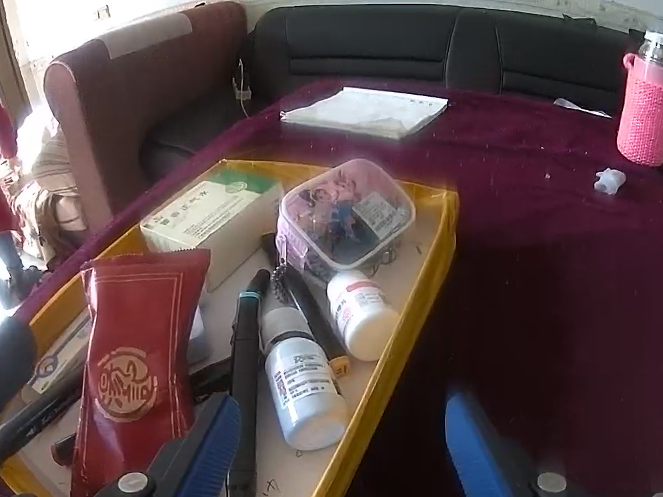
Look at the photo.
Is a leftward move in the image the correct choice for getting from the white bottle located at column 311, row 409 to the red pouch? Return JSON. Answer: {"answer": "yes"}
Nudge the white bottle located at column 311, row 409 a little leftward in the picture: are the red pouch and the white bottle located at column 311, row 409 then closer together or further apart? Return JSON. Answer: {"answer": "closer together"}
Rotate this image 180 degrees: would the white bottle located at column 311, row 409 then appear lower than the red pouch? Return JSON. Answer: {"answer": "no"}
